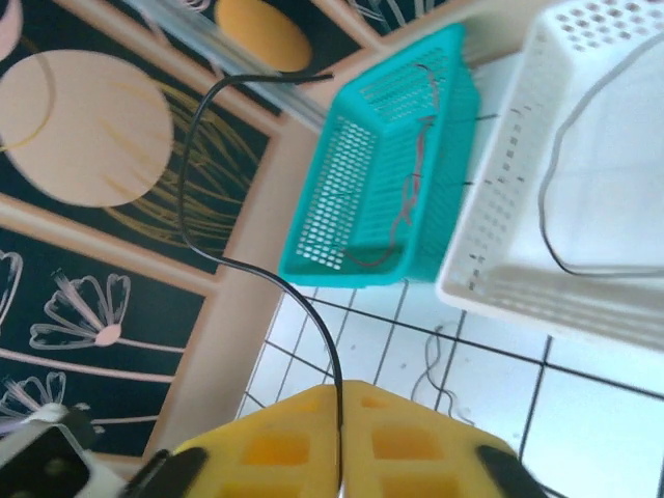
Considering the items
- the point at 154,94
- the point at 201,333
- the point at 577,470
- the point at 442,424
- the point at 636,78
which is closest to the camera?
the point at 442,424

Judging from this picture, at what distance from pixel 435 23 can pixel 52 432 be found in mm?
616

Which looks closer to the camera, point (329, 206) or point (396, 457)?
point (396, 457)

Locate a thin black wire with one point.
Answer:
[333, 363]

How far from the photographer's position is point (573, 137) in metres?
0.440

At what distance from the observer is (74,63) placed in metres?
0.646

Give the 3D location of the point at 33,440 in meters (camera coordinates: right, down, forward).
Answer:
(-0.147, 0.092, 0.200)

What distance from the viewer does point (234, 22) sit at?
27.88 inches

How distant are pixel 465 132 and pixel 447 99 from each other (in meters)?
0.073

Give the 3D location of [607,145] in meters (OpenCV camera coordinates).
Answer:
(0.278, -0.108, 0.408)

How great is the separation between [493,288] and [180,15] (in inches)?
27.11

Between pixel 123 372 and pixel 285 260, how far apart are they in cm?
36.7

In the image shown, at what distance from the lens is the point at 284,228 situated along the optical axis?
87.4 centimetres

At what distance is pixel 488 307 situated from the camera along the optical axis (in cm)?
35.5

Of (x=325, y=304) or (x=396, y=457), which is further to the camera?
(x=325, y=304)

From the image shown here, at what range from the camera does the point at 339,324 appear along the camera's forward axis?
62.7cm

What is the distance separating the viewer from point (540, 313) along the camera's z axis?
15.64 inches

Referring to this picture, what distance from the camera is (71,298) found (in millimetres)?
659
